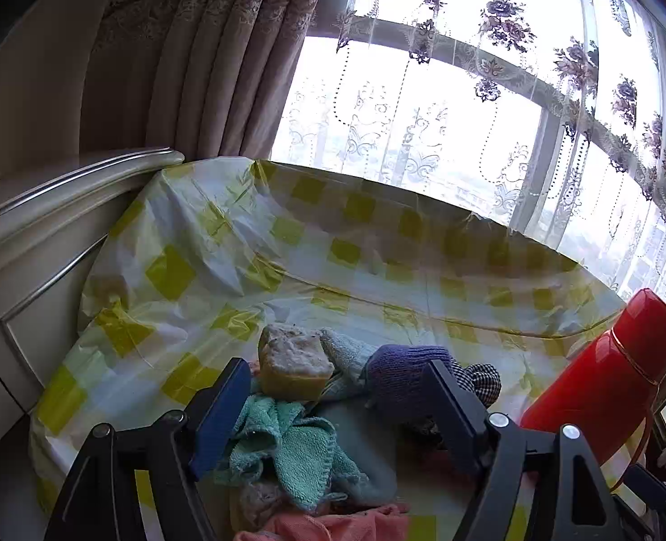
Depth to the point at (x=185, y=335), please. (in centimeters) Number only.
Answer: 28.8
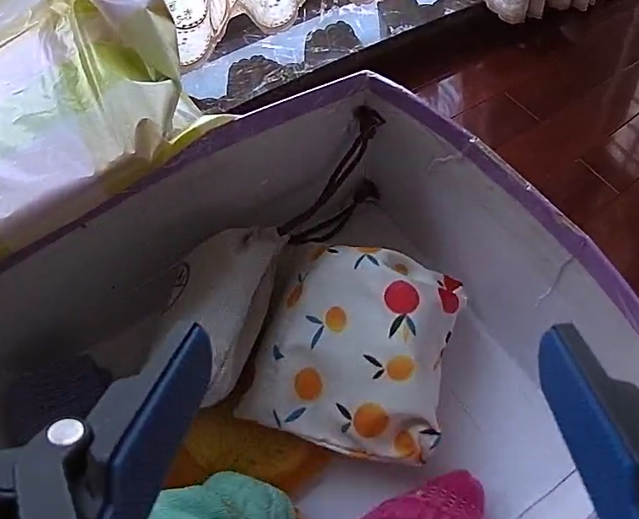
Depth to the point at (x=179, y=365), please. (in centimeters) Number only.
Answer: 10.2
